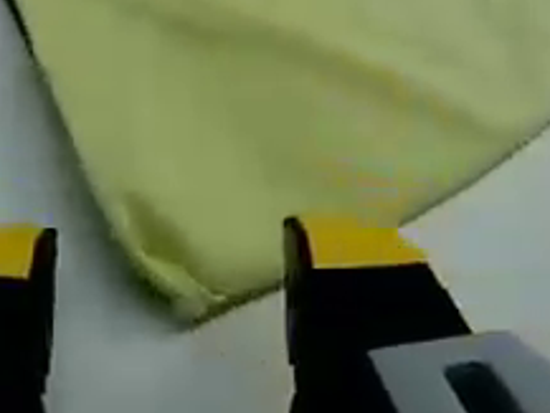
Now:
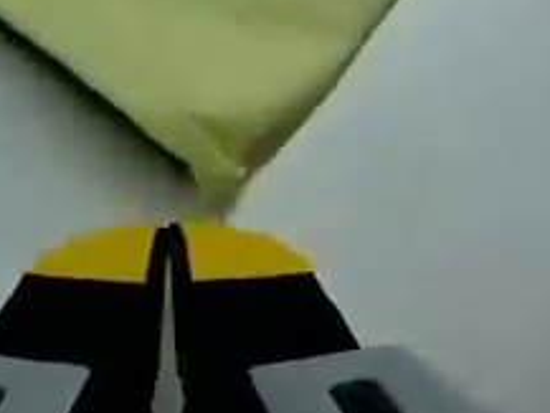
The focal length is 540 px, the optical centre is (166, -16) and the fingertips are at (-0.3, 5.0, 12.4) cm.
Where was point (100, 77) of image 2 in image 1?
[100, 179]
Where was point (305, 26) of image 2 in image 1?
[340, 205]
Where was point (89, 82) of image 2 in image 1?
[90, 179]
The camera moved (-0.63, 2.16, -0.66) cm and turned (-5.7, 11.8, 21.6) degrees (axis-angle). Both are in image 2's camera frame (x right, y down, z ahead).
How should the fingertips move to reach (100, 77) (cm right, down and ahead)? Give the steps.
Match in image 1: (100, 179)
Lens distortion: too large to triangulate
Depth ≈ 16.0 cm
Right of the camera = (x - centre x) · depth / focal length = (100 - 166) · 16.0 / 540 = -2.0 cm
Down from the camera = (y - centre y) · depth / focal length = (77 - (-16)) · 16.0 / 540 = 2.8 cm
Offset = (right, down, depth) - fingertips = (-2.0, 2.8, 16.0) - (-0.3, 5.0, 12.4) = (-1.7, -2.2, 3.6) cm
Between the fingers? no
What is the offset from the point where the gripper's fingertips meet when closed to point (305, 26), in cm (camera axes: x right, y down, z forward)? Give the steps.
Match in image 1: (340, 205)
Lens distortion: too large to triangulate
Depth ≈ 18.8 cm
Right of the camera ≈ 5.0 cm
Down from the camera ≈ 1.5 cm
Offset = (right, down, depth) - fingertips = (5.0, 1.5, 18.8) - (-0.3, 5.0, 12.4) = (5.3, -3.5, 6.4) cm
Between the fingers? no
